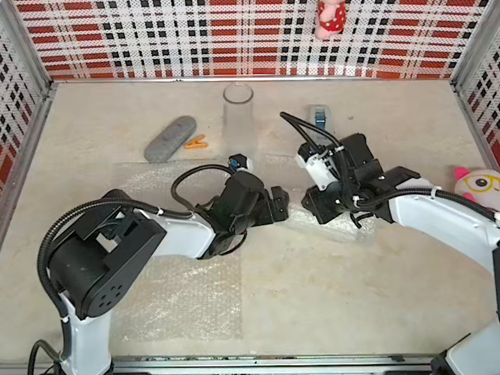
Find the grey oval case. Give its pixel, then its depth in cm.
(170, 138), 107.4 cm
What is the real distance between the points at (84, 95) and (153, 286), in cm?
59.7
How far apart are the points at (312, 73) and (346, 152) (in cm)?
59.9
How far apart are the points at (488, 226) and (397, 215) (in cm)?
13.5
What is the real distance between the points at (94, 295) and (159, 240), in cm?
9.3
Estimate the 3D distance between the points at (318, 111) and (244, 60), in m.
0.287
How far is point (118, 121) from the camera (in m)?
1.148
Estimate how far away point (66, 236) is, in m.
0.522
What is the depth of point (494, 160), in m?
1.118
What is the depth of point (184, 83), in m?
1.283
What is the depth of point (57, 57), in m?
1.221
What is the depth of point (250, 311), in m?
0.843
